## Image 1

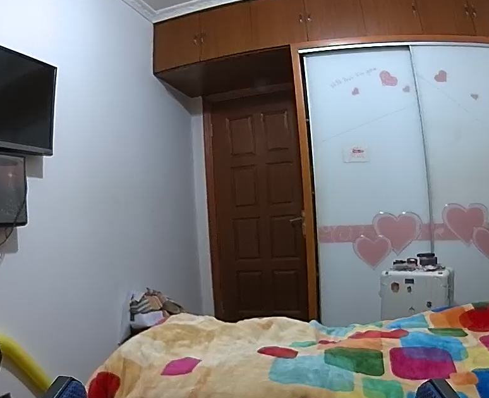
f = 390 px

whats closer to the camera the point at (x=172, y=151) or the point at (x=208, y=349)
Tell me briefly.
Should be the point at (x=208, y=349).

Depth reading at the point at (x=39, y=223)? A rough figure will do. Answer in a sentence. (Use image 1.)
I'd say 5 ft.

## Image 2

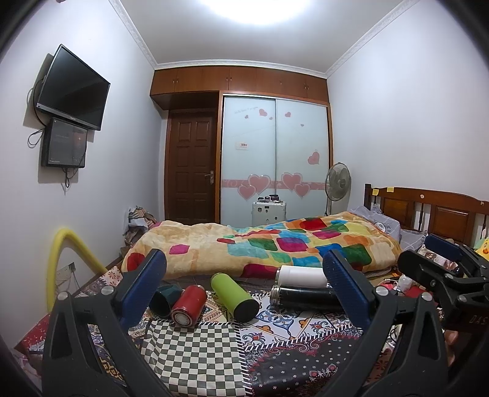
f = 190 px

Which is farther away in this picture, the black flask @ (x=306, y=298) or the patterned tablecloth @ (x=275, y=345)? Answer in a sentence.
The black flask is further away.

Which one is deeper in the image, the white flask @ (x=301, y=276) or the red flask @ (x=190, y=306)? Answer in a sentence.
The white flask sits farther back.

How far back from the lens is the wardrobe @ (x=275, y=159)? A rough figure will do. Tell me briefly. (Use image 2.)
Approximately 8 ft.

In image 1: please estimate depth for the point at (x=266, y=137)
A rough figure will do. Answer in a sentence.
Its depth is about 10 ft.

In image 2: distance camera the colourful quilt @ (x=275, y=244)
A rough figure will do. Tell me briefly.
About 3 ft from the camera.

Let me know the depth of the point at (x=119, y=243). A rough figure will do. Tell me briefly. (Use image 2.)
5 ft, roughly.

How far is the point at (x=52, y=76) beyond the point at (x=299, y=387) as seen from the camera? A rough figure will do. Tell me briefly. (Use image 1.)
3 ft farther.

